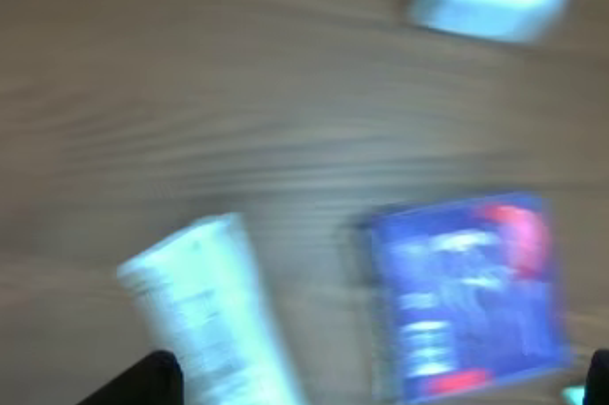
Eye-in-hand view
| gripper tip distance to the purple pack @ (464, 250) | 29 centimetres |
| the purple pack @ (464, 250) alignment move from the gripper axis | right: 6 centimetres, then down: 14 centimetres |
